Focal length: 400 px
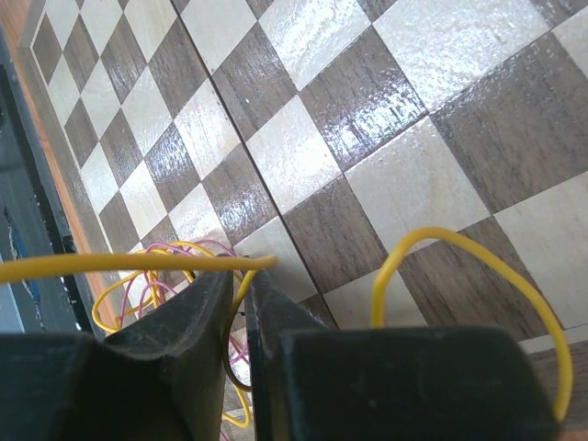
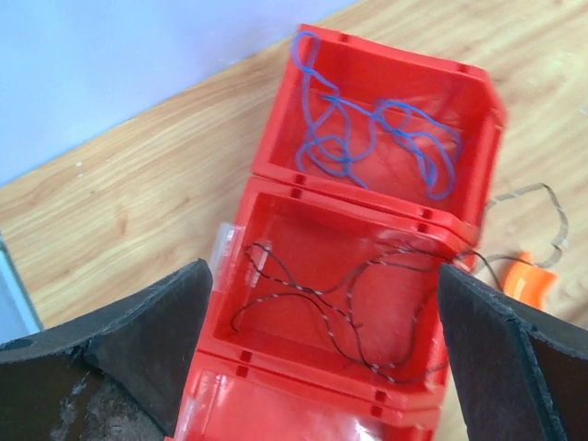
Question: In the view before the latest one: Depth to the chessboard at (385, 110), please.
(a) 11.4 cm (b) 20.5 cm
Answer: (a)

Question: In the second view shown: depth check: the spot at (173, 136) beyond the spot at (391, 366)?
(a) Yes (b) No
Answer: (a)

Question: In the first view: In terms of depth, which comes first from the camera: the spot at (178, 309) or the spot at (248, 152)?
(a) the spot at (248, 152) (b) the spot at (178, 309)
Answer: (b)

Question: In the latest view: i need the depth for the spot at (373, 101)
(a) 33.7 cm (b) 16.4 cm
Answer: (a)

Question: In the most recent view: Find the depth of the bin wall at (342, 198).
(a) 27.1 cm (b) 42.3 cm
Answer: (a)

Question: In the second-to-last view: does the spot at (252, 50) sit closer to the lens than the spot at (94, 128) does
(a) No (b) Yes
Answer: (b)

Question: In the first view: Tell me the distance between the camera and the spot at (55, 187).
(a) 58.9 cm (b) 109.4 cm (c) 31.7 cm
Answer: (c)

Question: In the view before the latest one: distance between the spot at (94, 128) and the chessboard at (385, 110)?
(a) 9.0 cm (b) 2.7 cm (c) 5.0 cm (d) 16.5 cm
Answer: (d)

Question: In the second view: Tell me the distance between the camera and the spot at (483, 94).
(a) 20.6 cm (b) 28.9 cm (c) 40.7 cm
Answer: (b)

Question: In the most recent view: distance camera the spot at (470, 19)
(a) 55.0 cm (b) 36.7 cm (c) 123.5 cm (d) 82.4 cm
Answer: (b)

